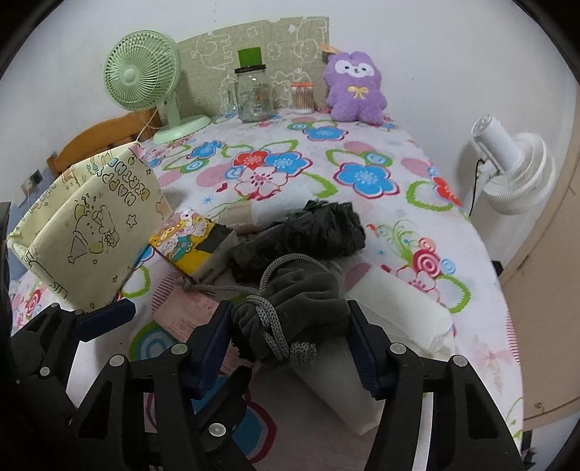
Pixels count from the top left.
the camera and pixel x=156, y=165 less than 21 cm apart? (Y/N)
N

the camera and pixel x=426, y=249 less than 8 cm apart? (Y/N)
N

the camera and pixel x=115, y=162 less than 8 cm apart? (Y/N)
N

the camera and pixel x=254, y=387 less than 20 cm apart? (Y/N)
Y

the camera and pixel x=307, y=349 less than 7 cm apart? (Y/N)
N

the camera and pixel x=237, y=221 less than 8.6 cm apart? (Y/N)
N

